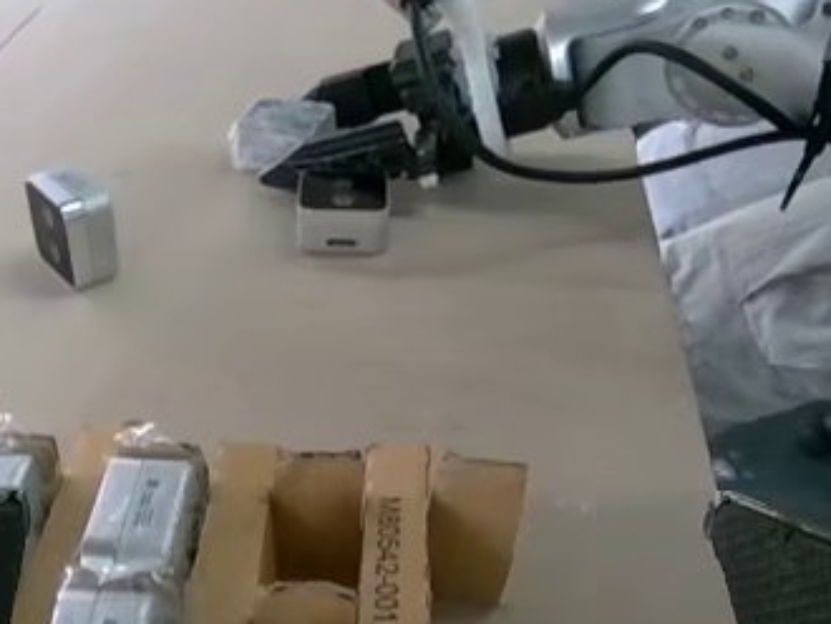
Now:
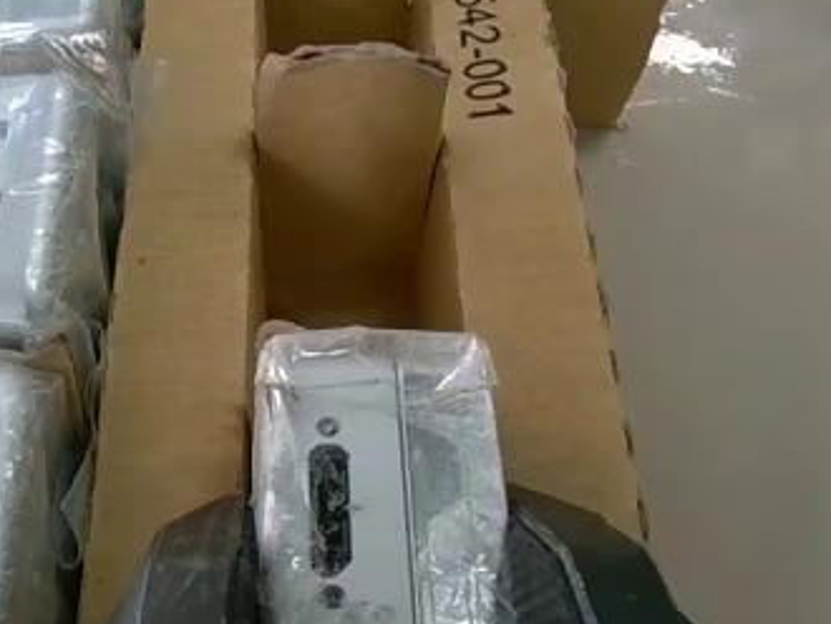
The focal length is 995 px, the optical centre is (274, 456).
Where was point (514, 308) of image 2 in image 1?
out of view
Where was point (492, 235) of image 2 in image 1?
out of view
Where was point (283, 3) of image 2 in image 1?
[285, 529]
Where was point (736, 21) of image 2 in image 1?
[593, 528]
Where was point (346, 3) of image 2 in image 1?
[321, 532]
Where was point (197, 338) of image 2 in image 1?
out of view
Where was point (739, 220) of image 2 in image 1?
out of view
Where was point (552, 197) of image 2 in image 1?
out of view
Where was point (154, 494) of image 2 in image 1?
out of view
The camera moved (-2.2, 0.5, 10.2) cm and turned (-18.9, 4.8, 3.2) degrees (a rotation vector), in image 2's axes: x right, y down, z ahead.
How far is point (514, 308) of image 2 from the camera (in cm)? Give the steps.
In image 1: out of view, so can't triangulate
Depth ≈ 11.4 cm
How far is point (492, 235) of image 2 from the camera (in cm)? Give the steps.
In image 1: out of view, so can't triangulate
Depth ≈ 11.8 cm
